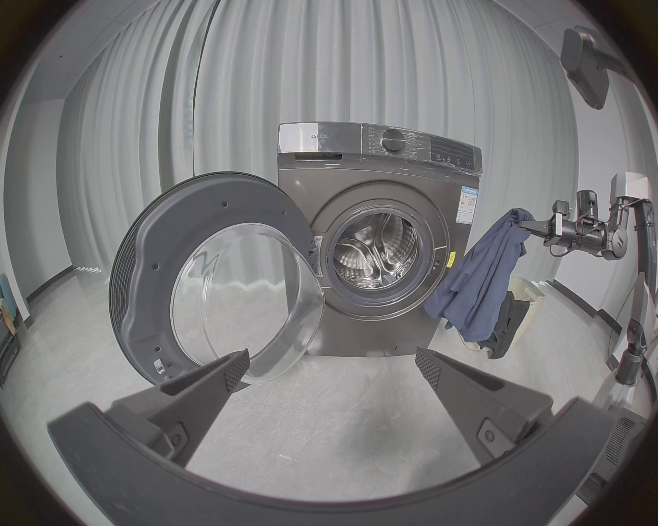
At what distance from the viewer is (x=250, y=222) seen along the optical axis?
0.937 feet

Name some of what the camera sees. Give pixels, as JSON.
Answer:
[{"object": "dark garment", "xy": [507, 325]}, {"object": "open door", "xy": [213, 275]}]

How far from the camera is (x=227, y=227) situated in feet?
0.82

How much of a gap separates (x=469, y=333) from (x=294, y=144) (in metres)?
0.65

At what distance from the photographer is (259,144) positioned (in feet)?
2.80

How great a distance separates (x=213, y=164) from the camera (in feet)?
2.85

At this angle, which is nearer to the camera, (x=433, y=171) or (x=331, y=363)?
(x=433, y=171)

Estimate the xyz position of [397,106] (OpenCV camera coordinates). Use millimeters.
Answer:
(386, -865, 756)

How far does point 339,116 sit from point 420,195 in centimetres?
70.8

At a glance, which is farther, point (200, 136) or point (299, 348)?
point (200, 136)

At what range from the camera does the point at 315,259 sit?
486 millimetres

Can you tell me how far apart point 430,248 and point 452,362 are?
51.6 centimetres

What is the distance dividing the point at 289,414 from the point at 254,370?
0.34m

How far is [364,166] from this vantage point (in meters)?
0.42

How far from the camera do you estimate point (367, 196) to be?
1.515 ft

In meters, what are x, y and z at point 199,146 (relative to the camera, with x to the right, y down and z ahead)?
(-0.764, -0.685, 0.801)

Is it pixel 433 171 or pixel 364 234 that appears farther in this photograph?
pixel 364 234

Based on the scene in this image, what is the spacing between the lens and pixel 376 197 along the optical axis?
1.515 feet
